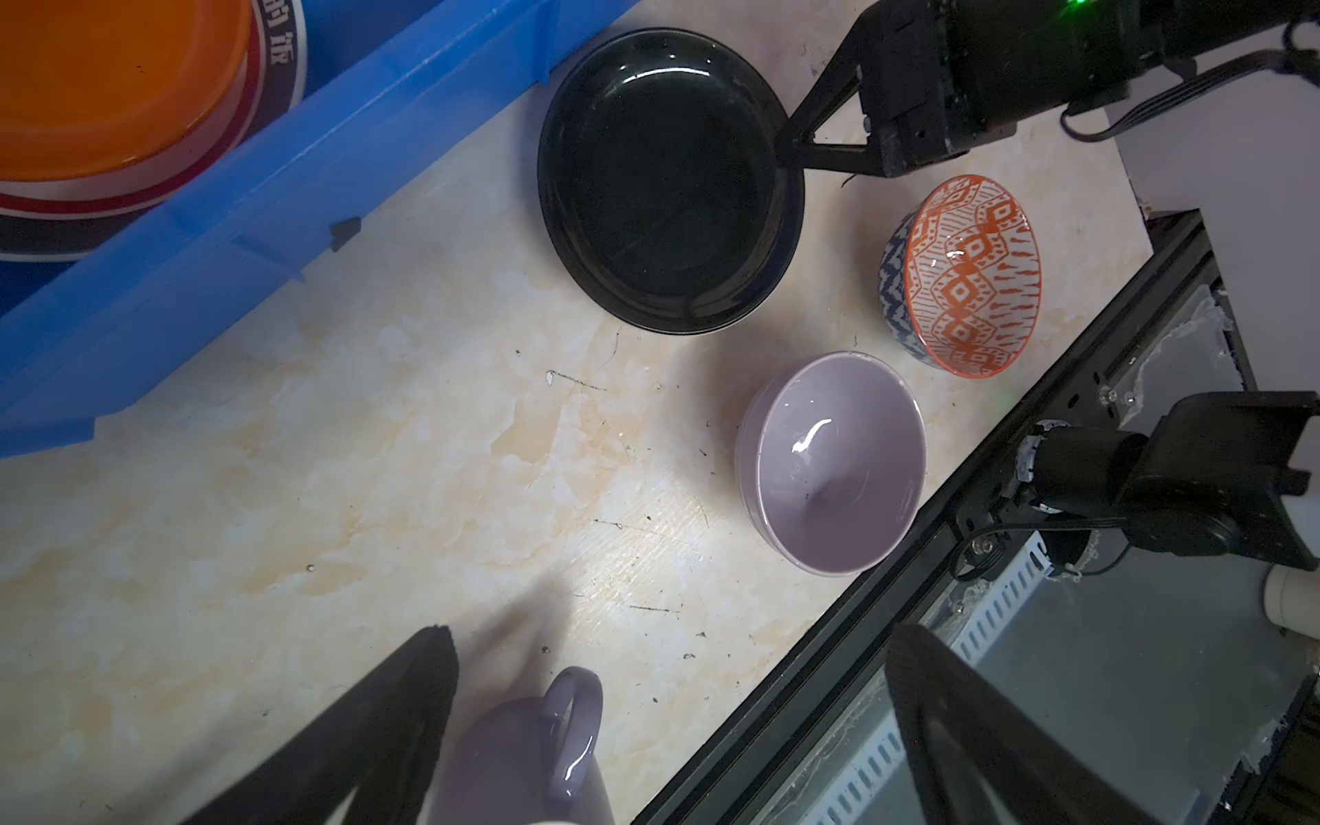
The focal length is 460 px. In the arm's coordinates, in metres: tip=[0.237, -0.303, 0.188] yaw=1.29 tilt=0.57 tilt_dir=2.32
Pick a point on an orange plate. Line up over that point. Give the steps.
Orange plate: at (135, 53)
Going straight down, the gripper lands at: (563, 496)
Error right in the image ≈ -0.166 m
Error up in the image ≈ 0.176 m
Image right, in the arm's axes = (cos(yaw), sin(yaw)) = (cos(1.29), sin(1.29)) = (0.277, 0.961)
Image up, in the arm's axes = (-sin(yaw), cos(yaw)) = (-0.961, 0.277)
Move = error right × image right + error up × image up = -0.166 × (0.277, 0.961) + 0.176 × (-0.961, 0.277) = (-0.215, -0.111) m
New position = tip + move = (0.237, -0.303) + (-0.215, -0.111) = (0.022, -0.414) m
Length of the move = √((-0.215)² + (-0.111)²) = 0.242 m
Lined up to begin with (within 0.02 m)? 0.242 ≥ 0.02, so no
